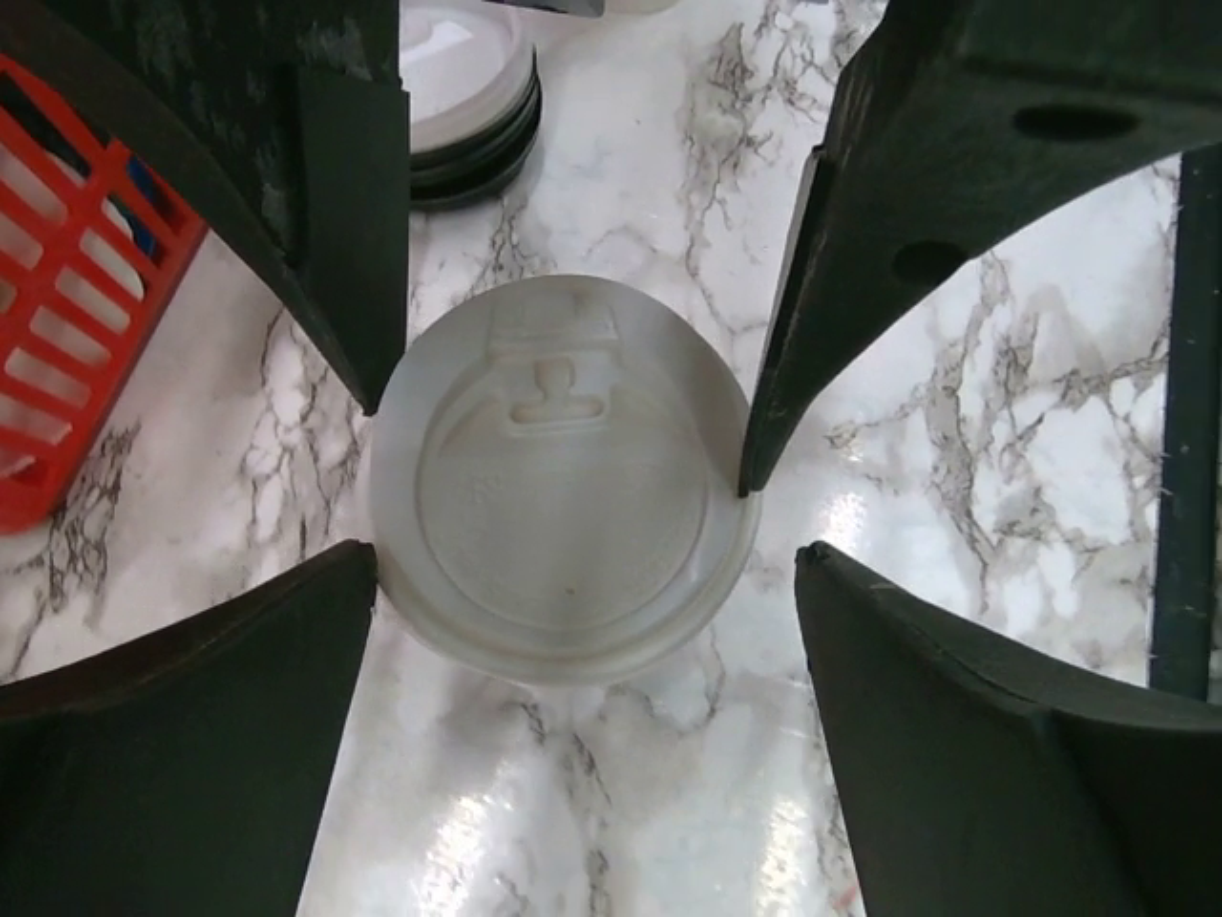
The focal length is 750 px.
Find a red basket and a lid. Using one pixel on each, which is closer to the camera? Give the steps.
Red basket: pixel (96, 247), depth ≈ 23.8 cm
Lid: pixel (566, 530), depth ≈ 14.9 cm
Comparison: 14.9 < 23.8
Answer: lid
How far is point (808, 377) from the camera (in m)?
0.11
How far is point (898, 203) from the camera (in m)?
0.07
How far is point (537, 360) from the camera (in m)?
0.16
